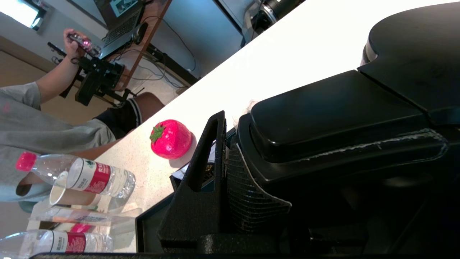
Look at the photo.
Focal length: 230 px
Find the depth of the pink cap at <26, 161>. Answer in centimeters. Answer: 40.6 centimeters
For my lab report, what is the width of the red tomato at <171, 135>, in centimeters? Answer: 8.0 centimeters
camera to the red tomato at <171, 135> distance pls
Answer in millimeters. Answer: 427 millimeters
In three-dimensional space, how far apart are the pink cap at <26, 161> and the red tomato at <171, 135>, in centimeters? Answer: 25.6 centimeters
